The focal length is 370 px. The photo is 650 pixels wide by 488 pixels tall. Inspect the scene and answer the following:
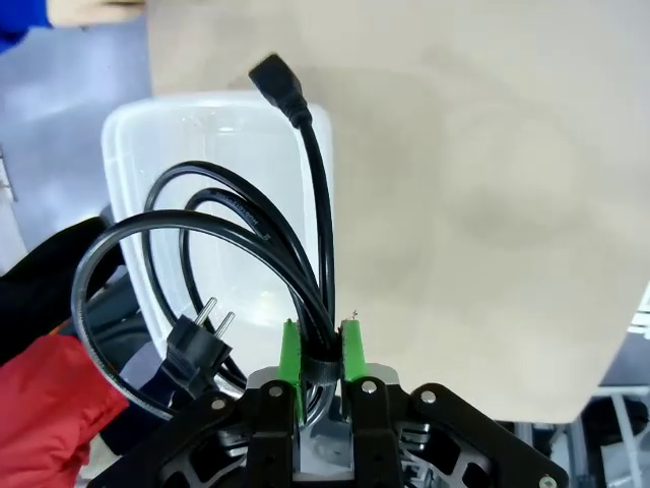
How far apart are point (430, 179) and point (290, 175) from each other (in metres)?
0.14

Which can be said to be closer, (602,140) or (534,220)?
(602,140)

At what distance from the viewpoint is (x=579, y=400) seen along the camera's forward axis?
403mm

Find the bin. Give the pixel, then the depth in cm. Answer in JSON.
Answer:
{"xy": [127, 183], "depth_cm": 32.2}

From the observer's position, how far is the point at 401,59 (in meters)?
0.29

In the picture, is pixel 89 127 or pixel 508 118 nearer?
pixel 508 118

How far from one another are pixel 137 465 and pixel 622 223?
420 mm

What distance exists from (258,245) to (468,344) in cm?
36.6

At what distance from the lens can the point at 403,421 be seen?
96mm

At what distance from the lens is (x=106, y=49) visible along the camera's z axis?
1332 mm

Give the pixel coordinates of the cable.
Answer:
[235, 218]

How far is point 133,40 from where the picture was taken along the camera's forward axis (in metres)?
1.27

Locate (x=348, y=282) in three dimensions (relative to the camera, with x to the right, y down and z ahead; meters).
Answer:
(0.030, 0.036, 0.422)

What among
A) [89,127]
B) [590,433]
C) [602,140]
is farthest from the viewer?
[89,127]

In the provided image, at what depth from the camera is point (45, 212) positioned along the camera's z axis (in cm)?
204.1

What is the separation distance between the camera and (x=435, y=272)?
38.3cm

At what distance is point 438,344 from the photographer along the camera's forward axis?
427mm

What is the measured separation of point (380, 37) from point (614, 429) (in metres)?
1.86

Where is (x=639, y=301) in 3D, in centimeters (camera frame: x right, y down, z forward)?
(37.1, 6.0, 31.3)
